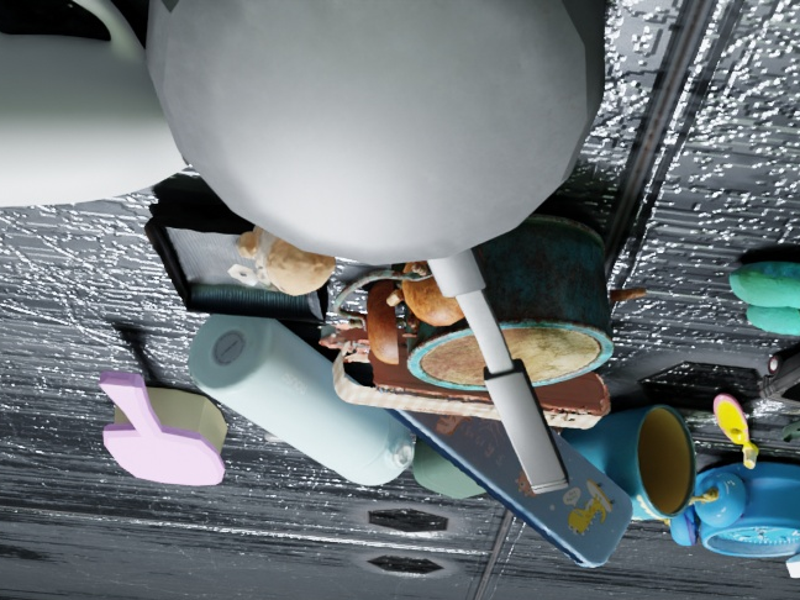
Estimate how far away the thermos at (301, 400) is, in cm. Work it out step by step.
Edges: (199, 329), (404, 471)
Actual span across the line of sight: about 17.9 cm
Apparent span = sqrt((404 - 199)^2 + (471 - 329)^2) = 249 px
Focal length: about 1130 px
Distance = focal length * actual span / apparent span = 1130 * 17.9 / 249 = 81.2 cm
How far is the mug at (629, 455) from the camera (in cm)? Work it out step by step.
Edges: (561, 436), (690, 436)
Actual span across the line of sight: about 10.0 cm
Apparent span = 690 - 561 = 129 px
Distance = focal length * actual span / apparent span = 1130 * 10.0 / 129 = 87.6 cm
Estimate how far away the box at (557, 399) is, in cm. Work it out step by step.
Edges: (333, 360), (603, 416)
Actual span across the line of sight: about 17.4 cm
Apparent span = sqrt((603 - 333)^2 + (416 - 360)^2) = 276 px
Distance = focal length * actual span / apparent span = 1130 * 17.4 / 276 = 71.2 cm
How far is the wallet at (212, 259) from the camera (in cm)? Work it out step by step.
Edges: (145, 224), (322, 319)
Actual span across the line of sight: about 11.6 cm
Apparent span = sqrt((322 - 145)^2 + (319 - 224)^2) = 201 px
Distance = focal length * actual span / apparent span = 1130 * 11.6 / 201 = 65.2 cm
